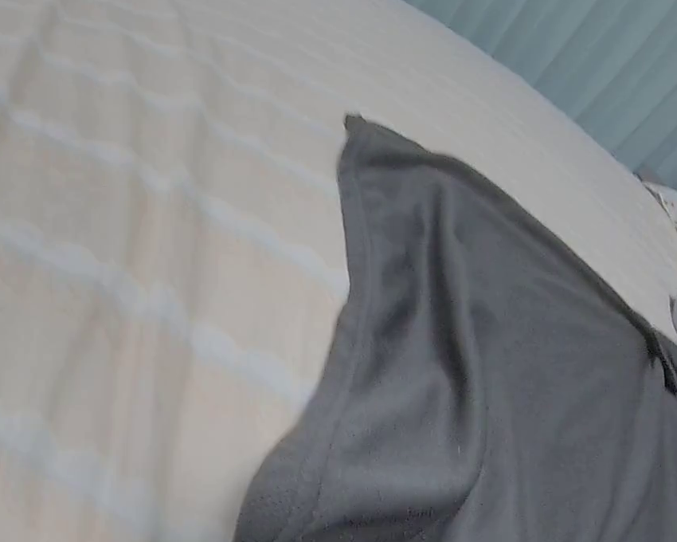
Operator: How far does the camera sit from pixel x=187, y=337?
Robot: Roughly 16.2 centimeters from the viewpoint.
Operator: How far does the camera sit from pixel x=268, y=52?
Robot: Roughly 39.8 centimeters from the viewpoint.
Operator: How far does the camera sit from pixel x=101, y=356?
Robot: Roughly 13.9 centimeters from the viewpoint.
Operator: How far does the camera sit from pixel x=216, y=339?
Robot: Roughly 16.9 centimeters from the viewpoint.
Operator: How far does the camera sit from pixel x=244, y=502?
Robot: Roughly 12.2 centimeters from the viewpoint.
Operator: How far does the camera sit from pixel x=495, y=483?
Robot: Roughly 19.4 centimeters from the viewpoint.
